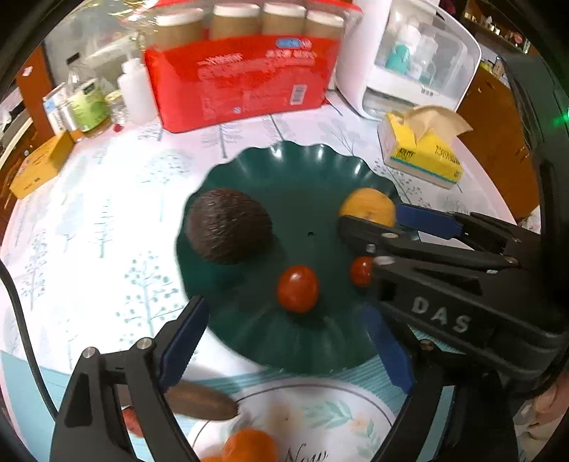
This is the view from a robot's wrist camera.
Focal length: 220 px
[INFO] breadth of the avocado at (227, 225): 6.8 cm.
[INFO] grip width for the tomato at (297, 289): 3.2 cm.
[INFO] camera range to the tomato at (297, 289): 15.8 cm.
